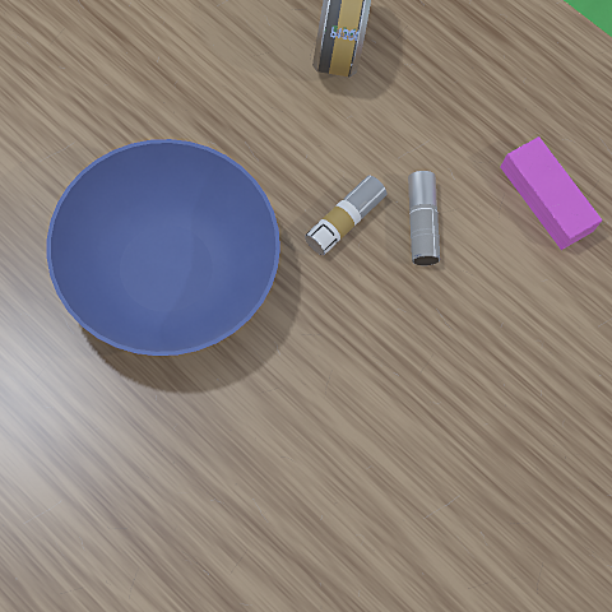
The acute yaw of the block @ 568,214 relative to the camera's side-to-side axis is 58°.
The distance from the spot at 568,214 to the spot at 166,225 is 303 mm.
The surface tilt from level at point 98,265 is 38°.
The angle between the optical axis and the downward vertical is 19°.
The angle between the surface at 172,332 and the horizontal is 41°.
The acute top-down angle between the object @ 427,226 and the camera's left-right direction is 89°.
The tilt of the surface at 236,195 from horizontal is 58°.
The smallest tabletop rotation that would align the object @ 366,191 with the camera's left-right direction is 46°.
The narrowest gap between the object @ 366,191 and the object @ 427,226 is 17 mm.
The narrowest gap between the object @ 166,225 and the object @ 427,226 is 109 mm.
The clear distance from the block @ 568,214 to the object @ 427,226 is 55 mm.
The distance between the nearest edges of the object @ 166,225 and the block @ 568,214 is 193 mm.
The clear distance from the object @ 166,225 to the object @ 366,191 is 38 mm.
